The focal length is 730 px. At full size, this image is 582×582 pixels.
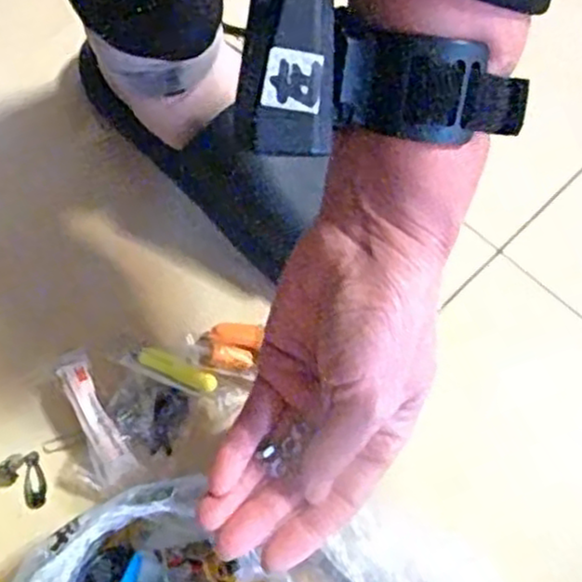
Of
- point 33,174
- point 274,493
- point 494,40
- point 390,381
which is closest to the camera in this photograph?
point 494,40

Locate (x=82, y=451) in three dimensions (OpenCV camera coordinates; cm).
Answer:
(-11.3, 8.7, 39.9)

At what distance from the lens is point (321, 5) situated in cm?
25.5

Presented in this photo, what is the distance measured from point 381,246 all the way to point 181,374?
17.2 cm

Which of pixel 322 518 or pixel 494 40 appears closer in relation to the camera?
pixel 494 40

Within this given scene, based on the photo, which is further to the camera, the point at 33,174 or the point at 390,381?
the point at 33,174

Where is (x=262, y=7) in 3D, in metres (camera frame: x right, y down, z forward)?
(-0.010, -0.101, 0.260)

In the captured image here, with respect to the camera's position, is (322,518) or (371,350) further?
(322,518)

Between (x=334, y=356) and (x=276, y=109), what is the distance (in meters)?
0.097

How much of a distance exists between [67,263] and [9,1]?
20.5 centimetres

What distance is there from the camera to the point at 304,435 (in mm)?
328

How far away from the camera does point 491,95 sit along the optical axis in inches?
10.44

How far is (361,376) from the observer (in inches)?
11.01

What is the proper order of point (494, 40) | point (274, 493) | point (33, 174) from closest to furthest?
point (494, 40), point (274, 493), point (33, 174)

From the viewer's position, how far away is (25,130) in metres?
0.510

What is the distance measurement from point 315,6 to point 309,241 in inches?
3.54

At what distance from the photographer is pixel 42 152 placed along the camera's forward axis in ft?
1.664

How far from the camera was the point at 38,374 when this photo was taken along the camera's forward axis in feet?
1.371

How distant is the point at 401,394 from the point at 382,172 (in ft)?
0.286

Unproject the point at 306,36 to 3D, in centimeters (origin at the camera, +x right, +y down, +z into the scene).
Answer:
(0.5, -8.8, 25.5)

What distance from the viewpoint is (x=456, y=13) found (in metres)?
0.248

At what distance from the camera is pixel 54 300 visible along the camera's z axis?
44.2 centimetres
